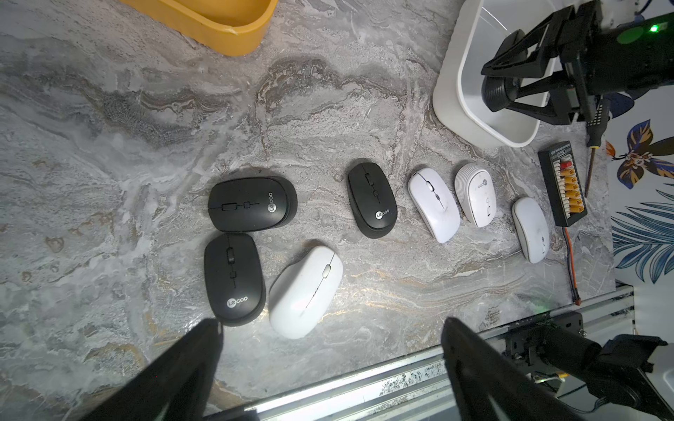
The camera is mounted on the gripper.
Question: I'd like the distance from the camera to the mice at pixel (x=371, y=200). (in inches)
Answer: 12.0 inches

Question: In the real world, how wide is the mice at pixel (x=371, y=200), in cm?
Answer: 5.9 centimeters

